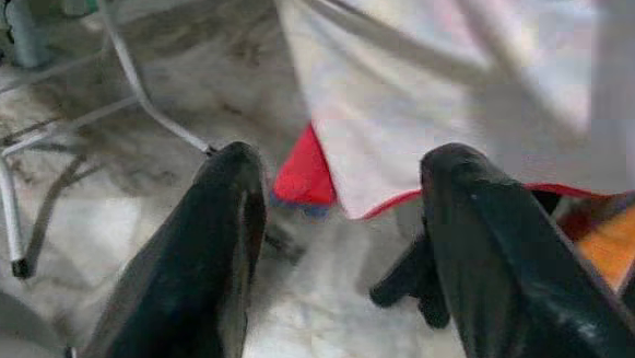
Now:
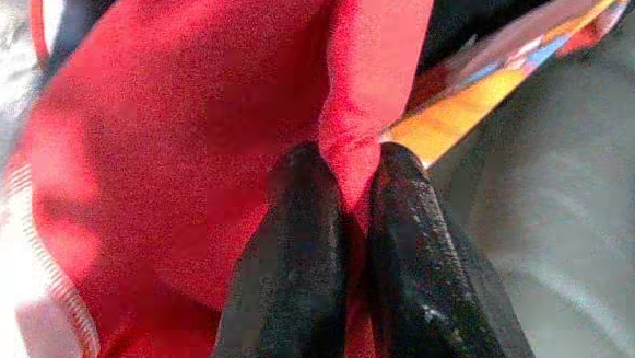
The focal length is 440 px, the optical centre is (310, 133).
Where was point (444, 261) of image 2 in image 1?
on the gripper
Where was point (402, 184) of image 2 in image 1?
on the gripper
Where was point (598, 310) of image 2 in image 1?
out of view
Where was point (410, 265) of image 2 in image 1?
on the gripper
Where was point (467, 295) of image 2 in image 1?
on the gripper
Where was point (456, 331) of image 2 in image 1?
on the gripper
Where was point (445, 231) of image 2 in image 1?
on the gripper
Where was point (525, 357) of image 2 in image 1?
on the gripper
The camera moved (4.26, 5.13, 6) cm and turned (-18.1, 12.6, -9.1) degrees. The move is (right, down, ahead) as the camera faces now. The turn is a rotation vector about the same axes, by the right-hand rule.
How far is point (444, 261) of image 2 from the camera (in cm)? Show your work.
In image 1: it moves with the camera, so can't triangulate
Estimated depth ≈ 6.0 cm
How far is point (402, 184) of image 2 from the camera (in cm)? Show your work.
In image 1: it moves with the camera, so can't triangulate
Estimated depth ≈ 7.1 cm
